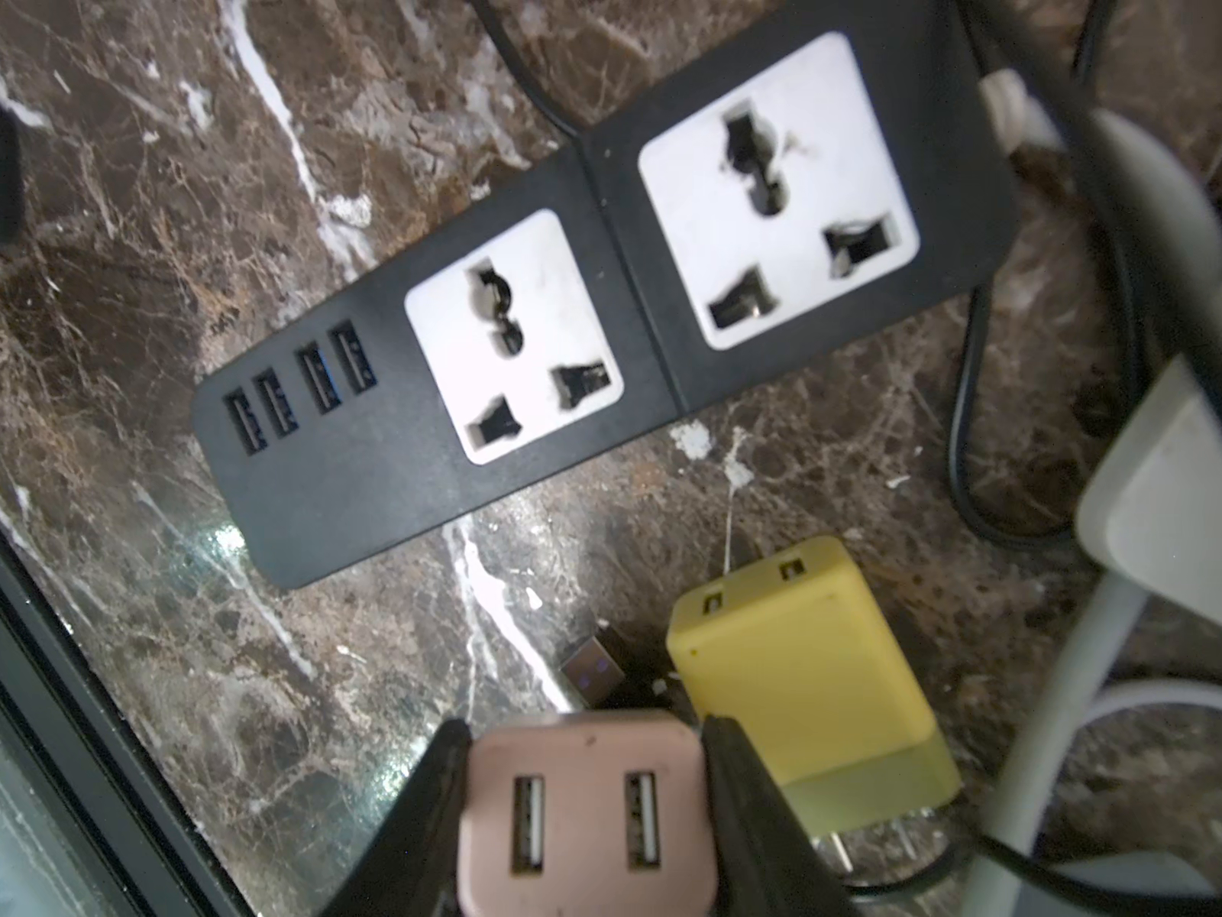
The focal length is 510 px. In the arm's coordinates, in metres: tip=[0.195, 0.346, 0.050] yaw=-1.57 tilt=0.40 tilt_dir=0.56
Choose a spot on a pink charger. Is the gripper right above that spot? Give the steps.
Pink charger: pixel (580, 818)
Spot straight below the gripper: (593, 750)
Gap right in the picture ≈ 0.002 m
Gap up in the picture ≈ 0.004 m
Picture right, in the arm's axes = (cos(yaw), sin(yaw)) = (cos(-1.57), sin(-1.57)) = (0.001, -1.000)
Picture up, in the arm's axes = (-sin(yaw), cos(yaw)) = (1.000, 0.001)
Move = gap right · picture right + gap up · picture up = 0.002 · (0.001, -1.000) + 0.004 · (1.000, 0.001) = (0.004, -0.002) m
Goal = tip + move = (0.195, 0.346) + (0.004, -0.002) = (0.199, 0.344) m
Length of the move = √(0.004² + (-0.002)²) = 0.004 m
Lined up (within 0.02 m)? 0.004 < 0.02, so yes
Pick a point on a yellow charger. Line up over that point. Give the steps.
Yellow charger: pixel (797, 659)
Spot straight below the gripper: (593, 750)
Gap right in the picture ≈ 0.036 m
Gap up in the picture ≈ 0.015 m
Picture right, in the arm's axes = (cos(yaw), sin(yaw)) = (cos(-1.57), sin(-1.57)) = (0.001, -1.000)
Picture up, in the arm's axes = (-sin(yaw), cos(yaw)) = (1.000, 0.001)
Move = gap right · picture right + gap up · picture up = 0.036 · (0.001, -1.000) + 0.015 · (1.000, 0.001) = (0.015, -0.036) m
Goal = tip + move = (0.195, 0.346) + (0.015, -0.036) = (0.210, 0.310) m
Length of the move = √(0.015² + (-0.036)²) = 0.039 m
Lined up before the move (within 0.02 m)? 0.039 ≥ 0.02, so no
